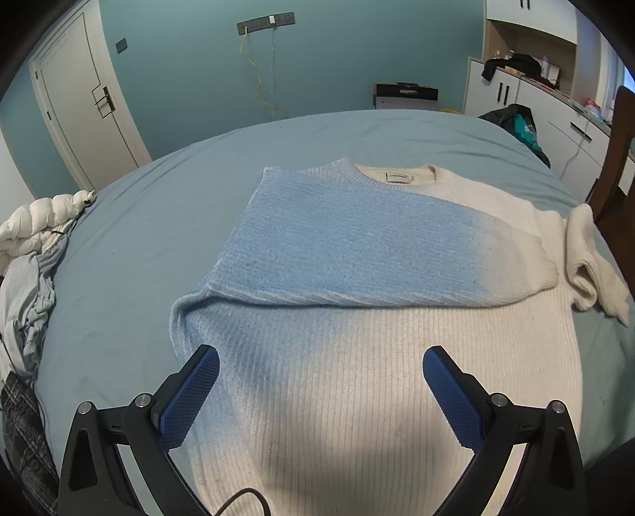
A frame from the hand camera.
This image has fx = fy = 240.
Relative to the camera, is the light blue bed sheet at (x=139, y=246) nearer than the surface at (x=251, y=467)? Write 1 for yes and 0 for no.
0
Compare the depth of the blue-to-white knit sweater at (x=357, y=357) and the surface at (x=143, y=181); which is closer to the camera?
The blue-to-white knit sweater at (x=357, y=357)
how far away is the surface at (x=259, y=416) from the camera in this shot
19.9 centimeters
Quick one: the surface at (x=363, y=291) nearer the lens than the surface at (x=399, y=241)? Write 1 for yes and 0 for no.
1
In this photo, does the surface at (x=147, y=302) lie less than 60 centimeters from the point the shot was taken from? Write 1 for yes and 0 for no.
1
